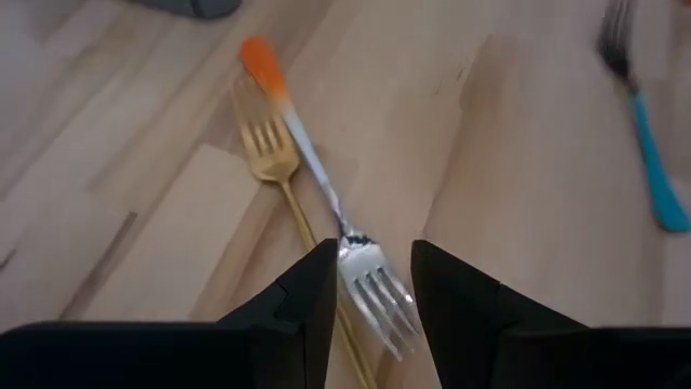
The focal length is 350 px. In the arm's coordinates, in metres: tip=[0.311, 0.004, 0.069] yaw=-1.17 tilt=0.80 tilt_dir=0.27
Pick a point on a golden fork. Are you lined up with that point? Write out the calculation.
Golden fork: pixel (270, 146)
Going straight down, the gripper lands at: (350, 297)
Error right in the picture ≈ -0.047 m
Error up in the picture ≈ 0.082 m
Picture right, in the arm's axes = (cos(yaw), sin(yaw)) = (cos(-1.17), sin(-1.17)) = (0.390, -0.921)
Picture up, in the arm's axes = (-sin(yaw), cos(yaw)) = (0.921, 0.390)
Move = error right · picture right + error up · picture up = -0.047 · (0.390, -0.921) + 0.082 · (0.921, 0.390) = (0.057, 0.075) m
Goal = tip + move = (0.311, 0.004) + (0.057, 0.075) = (0.368, 0.079) m
Distance to move = √(0.057² + 0.075²) = 0.094 m
Lined up (within 0.02 m)? 0.094 ≥ 0.02, so no
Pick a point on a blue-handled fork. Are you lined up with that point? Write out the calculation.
Blue-handled fork: pixel (615, 32)
Going straight down, the gripper lands at: (350, 297)
Error right in the picture ≈ 0.202 m
Error up in the picture ≈ 0.195 m
Picture right, in the arm's axes = (cos(yaw), sin(yaw)) = (cos(-1.17), sin(-1.17)) = (0.390, -0.921)
Picture up, in the arm's axes = (-sin(yaw), cos(yaw)) = (0.921, 0.390)
Move = error right · picture right + error up · picture up = 0.202 · (0.390, -0.921) + 0.195 · (0.921, 0.390) = (0.258, -0.110) m
Goal = tip + move = (0.311, 0.004) + (0.258, -0.110) = (0.569, -0.106) m
Distance to move = √(0.258² + (-0.110)²) = 0.280 m
Lined up (within 0.02 m)? 0.280 ≥ 0.02, so no
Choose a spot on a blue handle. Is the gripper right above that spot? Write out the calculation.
Blue handle: pixel (667, 210)
Going straight down, the gripper lands at: (350, 297)
Error right in the picture ≈ 0.196 m
Error up in the picture ≈ 0.054 m
Picture right, in the arm's axes = (cos(yaw), sin(yaw)) = (cos(-1.17), sin(-1.17)) = (0.390, -0.921)
Picture up, in the arm's axes = (-sin(yaw), cos(yaw)) = (0.921, 0.390)
Move = error right · picture right + error up · picture up = 0.196 · (0.390, -0.921) + 0.054 · (0.921, 0.390) = (0.126, -0.159) m
Goal = tip + move = (0.311, 0.004) + (0.126, -0.159) = (0.437, -0.155) m
Distance to move = √(0.126² + (-0.159)²) = 0.203 m
Lined up (within 0.02 m)? 0.203 ≥ 0.02, so no
